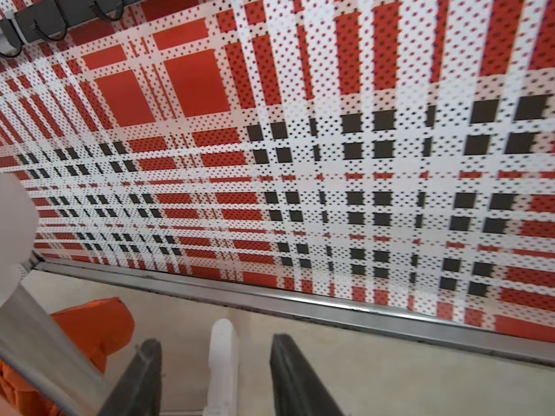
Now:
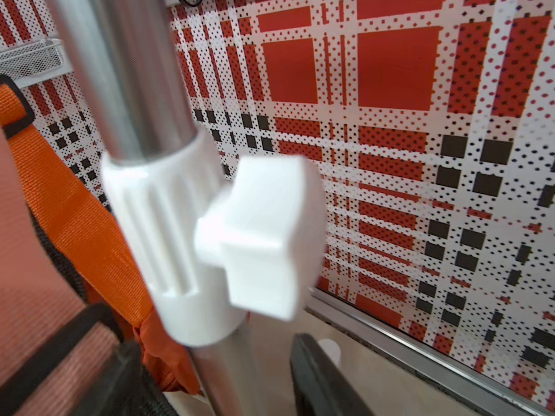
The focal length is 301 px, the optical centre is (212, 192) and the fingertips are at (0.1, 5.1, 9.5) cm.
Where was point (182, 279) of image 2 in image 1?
out of view
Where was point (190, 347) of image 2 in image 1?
out of view
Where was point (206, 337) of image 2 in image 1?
out of view
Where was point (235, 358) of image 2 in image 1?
[20, 333]
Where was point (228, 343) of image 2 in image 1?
[4, 322]
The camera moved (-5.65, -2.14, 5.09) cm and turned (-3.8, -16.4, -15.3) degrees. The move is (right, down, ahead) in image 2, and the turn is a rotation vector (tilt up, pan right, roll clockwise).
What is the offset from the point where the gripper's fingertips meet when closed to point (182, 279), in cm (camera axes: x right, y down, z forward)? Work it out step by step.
Same point in image 1: out of view, so can't triangulate
Estimated depth ~ 6.8 cm
Right of the camera ~ -0.7 cm
Down from the camera ~ 1.8 cm
From the fingertips = (right, down, depth) - fingertips = (-0.7, 1.8, 6.8) - (0.1, 5.1, 9.5) = (-0.8, -3.3, -2.7) cm
Is that point where the fingertips would close? no
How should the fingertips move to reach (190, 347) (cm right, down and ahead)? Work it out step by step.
Same point in image 1: out of view, so can't triangulate
Estimated depth ~ 8.2 cm
Right of the camera ~ -0.6 cm
Down from the camera ~ 3.9 cm
From the fingertips = (right, down, depth) - fingertips = (-0.6, 3.9, 8.2) - (0.1, 5.1, 9.5) = (-0.7, -1.2, -1.3) cm
Is that point where the fingertips would close? maybe
